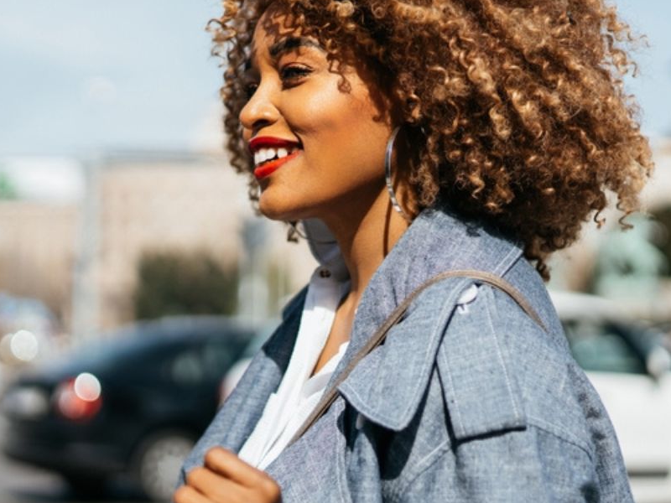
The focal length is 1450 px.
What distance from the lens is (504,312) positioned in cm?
153

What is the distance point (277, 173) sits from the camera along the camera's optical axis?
6.02 ft

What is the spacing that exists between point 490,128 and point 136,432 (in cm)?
1103

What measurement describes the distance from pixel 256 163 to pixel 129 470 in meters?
10.9

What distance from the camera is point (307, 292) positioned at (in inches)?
82.9

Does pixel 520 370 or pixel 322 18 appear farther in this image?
pixel 322 18

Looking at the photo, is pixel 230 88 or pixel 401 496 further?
pixel 230 88

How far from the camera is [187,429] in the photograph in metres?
12.6

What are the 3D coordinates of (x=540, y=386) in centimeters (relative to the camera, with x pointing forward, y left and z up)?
(146, -21, -14)

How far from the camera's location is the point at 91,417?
1238 centimetres

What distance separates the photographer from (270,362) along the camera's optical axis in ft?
6.90

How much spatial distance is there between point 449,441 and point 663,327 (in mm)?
39518

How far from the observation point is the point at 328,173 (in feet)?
5.90

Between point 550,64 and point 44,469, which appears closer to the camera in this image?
point 550,64

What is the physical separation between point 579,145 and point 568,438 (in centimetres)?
47

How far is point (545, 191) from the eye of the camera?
177cm

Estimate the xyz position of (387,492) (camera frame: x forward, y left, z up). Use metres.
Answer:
(1.50, -0.05, -0.25)

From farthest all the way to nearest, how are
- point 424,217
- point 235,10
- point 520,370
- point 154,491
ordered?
point 154,491, point 235,10, point 424,217, point 520,370

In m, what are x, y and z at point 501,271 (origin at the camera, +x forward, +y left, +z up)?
(1.62, -0.18, -0.02)

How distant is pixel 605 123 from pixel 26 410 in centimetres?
1136

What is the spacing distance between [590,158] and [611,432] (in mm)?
352

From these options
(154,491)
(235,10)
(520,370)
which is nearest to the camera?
(520,370)

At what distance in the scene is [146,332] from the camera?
1365cm
